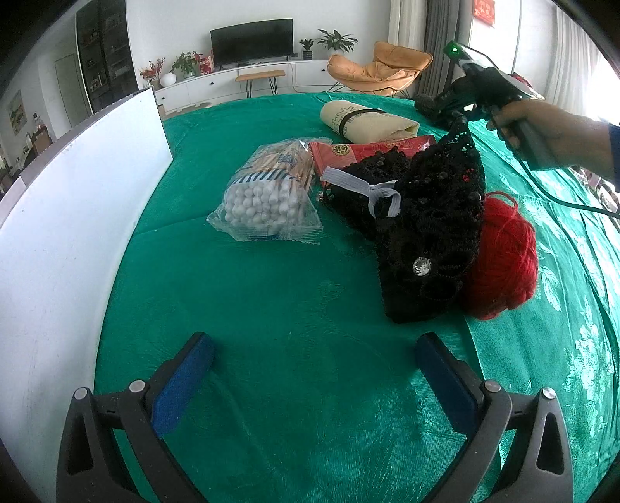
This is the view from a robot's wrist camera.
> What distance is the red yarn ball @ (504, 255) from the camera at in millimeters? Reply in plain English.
From the lens, the red yarn ball @ (504, 255) is about 83 millimetres away.
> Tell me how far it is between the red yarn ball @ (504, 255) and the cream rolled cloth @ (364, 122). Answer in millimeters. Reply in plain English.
Taking depth into account, the red yarn ball @ (504, 255) and the cream rolled cloth @ (364, 122) are 197 millimetres apart.
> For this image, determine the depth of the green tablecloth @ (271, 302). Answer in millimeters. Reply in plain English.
The camera is separated from the green tablecloth @ (271, 302) by 125 millimetres.
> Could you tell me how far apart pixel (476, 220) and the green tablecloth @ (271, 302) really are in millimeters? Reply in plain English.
In the real scene, pixel (476, 220) and the green tablecloth @ (271, 302) are separated by 107 millimetres, point to point.
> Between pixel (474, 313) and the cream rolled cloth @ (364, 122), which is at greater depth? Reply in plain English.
Between pixel (474, 313) and the cream rolled cloth @ (364, 122), the more distant from the lens is the cream rolled cloth @ (364, 122).
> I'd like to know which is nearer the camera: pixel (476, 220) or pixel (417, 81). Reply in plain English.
For pixel (476, 220) versus pixel (417, 81), closer to the camera is pixel (476, 220).
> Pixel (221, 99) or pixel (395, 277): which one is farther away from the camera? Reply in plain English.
Of pixel (221, 99) and pixel (395, 277), the one sitting further away is pixel (221, 99).
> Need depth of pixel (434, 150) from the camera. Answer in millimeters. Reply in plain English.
Seen from the camera, pixel (434, 150) lies at a depth of 94 millimetres.
